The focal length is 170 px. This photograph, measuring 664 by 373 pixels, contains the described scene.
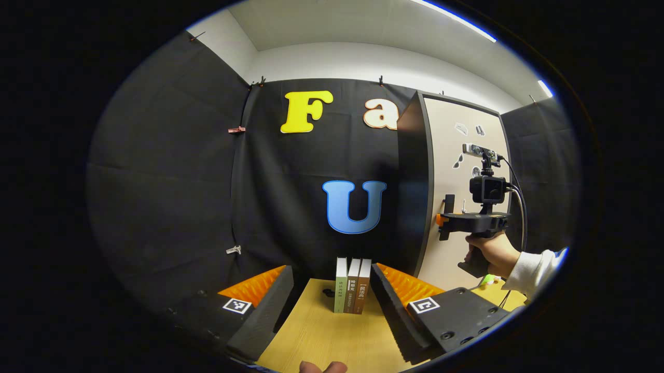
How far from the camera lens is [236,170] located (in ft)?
2.476

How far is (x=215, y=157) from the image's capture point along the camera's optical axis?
612mm

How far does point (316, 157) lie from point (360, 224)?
1.458 feet

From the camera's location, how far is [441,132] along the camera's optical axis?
0.375 meters

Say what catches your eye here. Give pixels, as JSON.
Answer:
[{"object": "light wooden counter", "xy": [321, 336]}, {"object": "white sleeve", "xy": [530, 270]}]

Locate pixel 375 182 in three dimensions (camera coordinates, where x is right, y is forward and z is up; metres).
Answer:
(0.227, 0.821, 0.038)

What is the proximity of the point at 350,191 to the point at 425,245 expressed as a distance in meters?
0.495

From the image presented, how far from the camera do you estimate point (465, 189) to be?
36.4cm

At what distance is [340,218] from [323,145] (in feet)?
1.418

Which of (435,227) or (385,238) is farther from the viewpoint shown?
(385,238)

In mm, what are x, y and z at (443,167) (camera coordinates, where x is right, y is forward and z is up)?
(313, 379, 68)

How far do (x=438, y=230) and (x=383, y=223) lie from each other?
439 millimetres

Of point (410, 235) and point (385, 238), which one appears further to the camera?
point (385, 238)

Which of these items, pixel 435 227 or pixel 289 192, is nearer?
pixel 435 227

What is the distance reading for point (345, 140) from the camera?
828 millimetres

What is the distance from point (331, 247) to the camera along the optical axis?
82.4 cm

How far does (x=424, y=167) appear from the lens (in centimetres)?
42.2

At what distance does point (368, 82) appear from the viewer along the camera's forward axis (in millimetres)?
821
